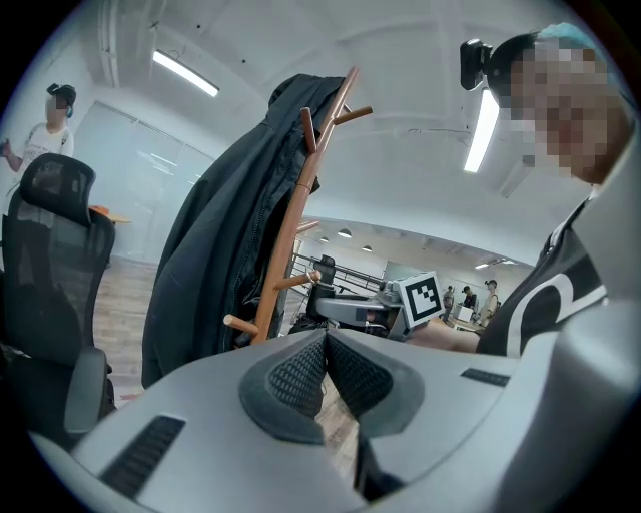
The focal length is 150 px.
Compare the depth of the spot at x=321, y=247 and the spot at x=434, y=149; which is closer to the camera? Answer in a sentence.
Comparing the spot at x=321, y=247 with the spot at x=434, y=149, the nearer to the camera is the spot at x=434, y=149.
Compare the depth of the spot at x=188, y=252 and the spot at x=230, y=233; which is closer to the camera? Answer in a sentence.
Comparing the spot at x=188, y=252 with the spot at x=230, y=233, the nearer to the camera is the spot at x=188, y=252.
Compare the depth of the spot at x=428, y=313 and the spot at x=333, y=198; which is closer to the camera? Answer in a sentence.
Comparing the spot at x=428, y=313 with the spot at x=333, y=198, the nearer to the camera is the spot at x=428, y=313.
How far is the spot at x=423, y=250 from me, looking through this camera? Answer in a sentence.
Looking through the camera, the spot at x=423, y=250 is about 4.02 meters away.
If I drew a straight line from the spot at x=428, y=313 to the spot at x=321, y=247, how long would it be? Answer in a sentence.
distance from the spot at x=428, y=313 to the spot at x=321, y=247 is roughly 5.01 meters
